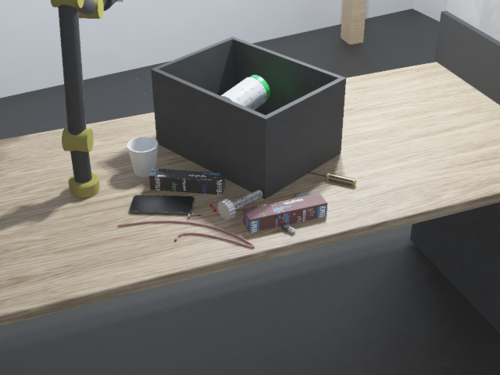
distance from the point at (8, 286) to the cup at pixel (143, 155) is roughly 0.5 metres
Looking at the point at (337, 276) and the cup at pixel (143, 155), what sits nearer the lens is the cup at pixel (143, 155).
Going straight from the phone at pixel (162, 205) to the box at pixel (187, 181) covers 0.1 metres.
